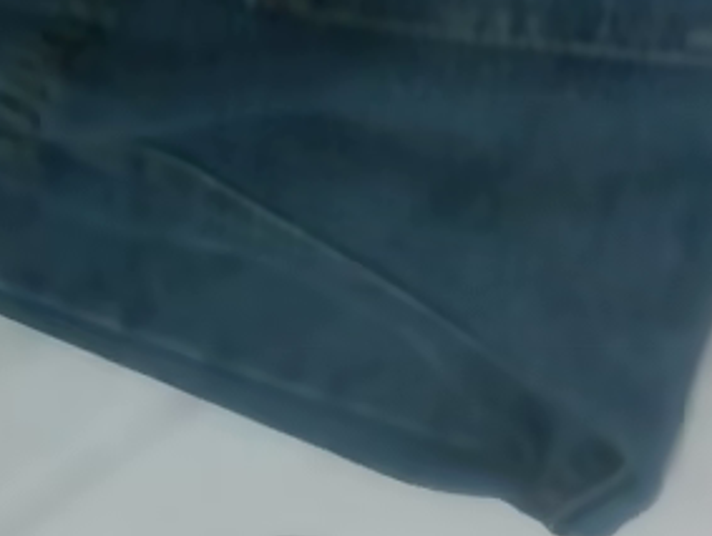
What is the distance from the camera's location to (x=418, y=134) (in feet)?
1.11

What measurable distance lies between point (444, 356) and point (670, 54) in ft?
0.27

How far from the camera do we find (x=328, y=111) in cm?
34.3

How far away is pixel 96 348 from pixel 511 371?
10.9cm

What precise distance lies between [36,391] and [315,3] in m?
0.13

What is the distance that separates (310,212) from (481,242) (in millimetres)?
39

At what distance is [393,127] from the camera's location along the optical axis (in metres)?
0.34

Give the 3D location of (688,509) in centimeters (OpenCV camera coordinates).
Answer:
(7.3, 5.4, 35.4)

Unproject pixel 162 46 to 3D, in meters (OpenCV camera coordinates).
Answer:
(-0.044, -0.051, 0.347)

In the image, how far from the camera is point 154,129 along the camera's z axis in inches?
13.85

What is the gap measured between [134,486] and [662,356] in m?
0.14

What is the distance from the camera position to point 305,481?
38.0 centimetres

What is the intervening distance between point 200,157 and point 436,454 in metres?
0.09

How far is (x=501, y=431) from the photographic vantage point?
0.35m

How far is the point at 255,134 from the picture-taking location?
348 millimetres

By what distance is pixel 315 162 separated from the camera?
1.135ft

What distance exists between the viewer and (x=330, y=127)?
0.34 m

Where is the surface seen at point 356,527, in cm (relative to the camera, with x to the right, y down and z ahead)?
(0.0, 6.3, 37.7)
